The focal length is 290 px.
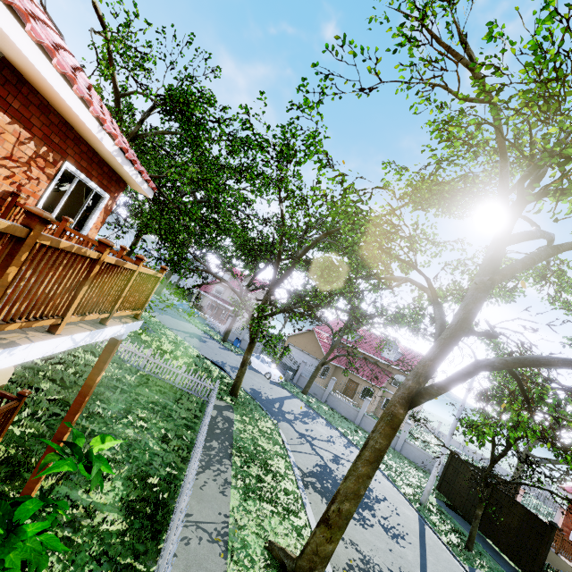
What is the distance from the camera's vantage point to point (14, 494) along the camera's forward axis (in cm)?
507

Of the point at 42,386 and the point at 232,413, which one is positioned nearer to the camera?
the point at 42,386

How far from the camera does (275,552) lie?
686 centimetres

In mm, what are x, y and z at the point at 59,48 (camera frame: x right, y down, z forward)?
(-4116, -4310, 5195)

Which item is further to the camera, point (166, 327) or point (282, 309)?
point (166, 327)

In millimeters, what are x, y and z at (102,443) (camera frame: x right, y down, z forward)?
(-2722, 2338, 4238)

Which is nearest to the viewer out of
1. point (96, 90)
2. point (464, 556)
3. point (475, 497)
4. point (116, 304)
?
point (116, 304)

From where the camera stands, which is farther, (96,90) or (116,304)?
(96,90)

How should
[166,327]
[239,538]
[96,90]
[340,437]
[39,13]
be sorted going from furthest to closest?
[166,327]
[340,437]
[96,90]
[239,538]
[39,13]

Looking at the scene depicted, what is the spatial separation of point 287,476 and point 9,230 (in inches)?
464

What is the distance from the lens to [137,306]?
5051mm

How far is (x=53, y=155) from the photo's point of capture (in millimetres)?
5512

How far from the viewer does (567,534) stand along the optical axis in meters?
15.9

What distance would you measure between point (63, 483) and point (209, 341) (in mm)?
23856

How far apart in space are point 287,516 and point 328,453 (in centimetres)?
753

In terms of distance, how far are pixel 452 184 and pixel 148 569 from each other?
39.1ft

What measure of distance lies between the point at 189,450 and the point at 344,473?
8.47 m

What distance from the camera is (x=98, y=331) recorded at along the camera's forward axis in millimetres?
3783

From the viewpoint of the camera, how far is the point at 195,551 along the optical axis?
19.6ft

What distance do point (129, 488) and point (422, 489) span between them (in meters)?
17.5

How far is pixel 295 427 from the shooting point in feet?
55.4

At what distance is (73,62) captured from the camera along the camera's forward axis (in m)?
6.69

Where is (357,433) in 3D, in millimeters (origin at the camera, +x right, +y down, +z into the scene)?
(5613, 11540, 22312)
